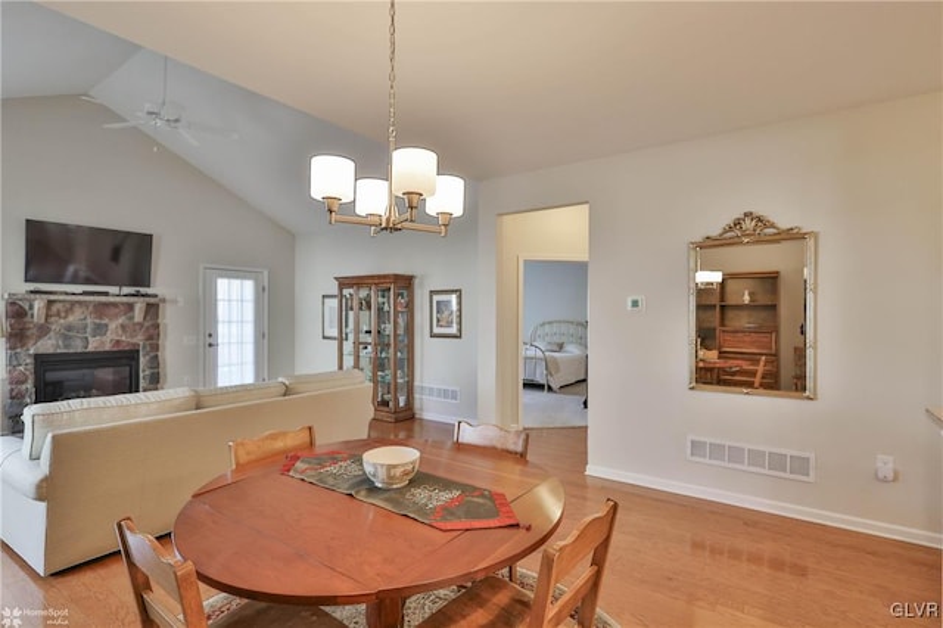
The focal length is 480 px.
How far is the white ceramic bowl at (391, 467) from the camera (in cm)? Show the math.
Edge pixels: (362, 463), (419, 463)
Actual size ≈ 19.2 cm
Size in the image = 419 − 362 = 57 px
Distance = focal length × actual size ÷ size in the image = 480 × 19.2 ÷ 57 = 161.7 cm
